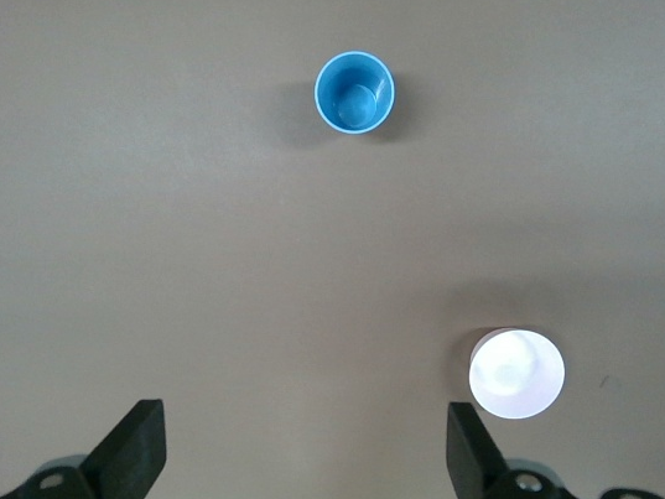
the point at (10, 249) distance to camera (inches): 25.6
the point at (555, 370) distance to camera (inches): 24.6
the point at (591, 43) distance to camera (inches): 22.5
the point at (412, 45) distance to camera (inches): 23.0
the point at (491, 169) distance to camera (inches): 23.7
